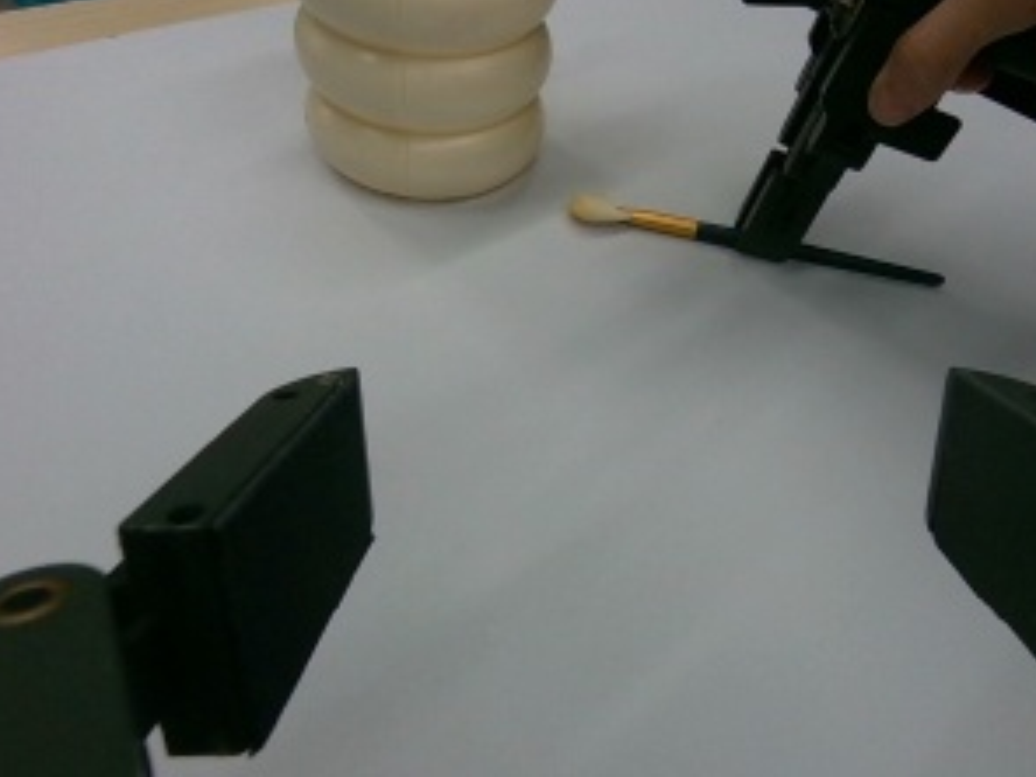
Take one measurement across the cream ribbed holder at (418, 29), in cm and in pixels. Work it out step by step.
Actual size ≈ 9.5 cm
Edges: (302, 68), (547, 68)
Size in the image = 547 - 302 = 245 px
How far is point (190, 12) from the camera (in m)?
0.46
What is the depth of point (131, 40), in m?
0.39
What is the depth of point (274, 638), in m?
0.07
